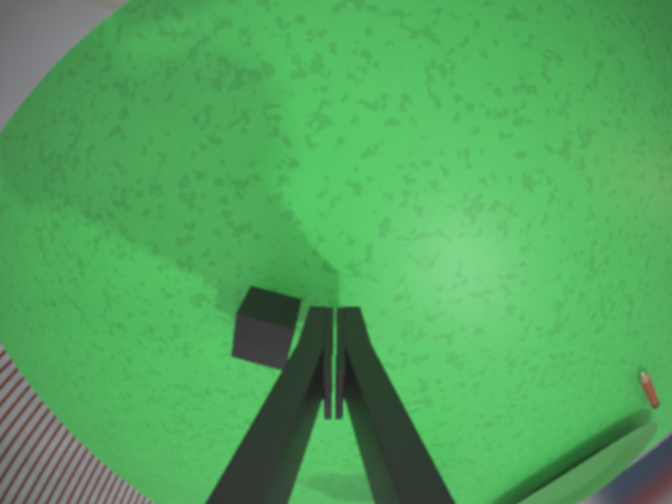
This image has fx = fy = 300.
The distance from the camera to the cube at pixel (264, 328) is 9.2 centimetres.
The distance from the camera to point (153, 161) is 9.1 centimetres.
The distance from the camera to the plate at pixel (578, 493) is 22.5 centimetres.
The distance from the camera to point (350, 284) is 10.8 centimetres.
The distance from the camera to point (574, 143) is 8.5 centimetres.
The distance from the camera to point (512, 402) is 13.6 centimetres.
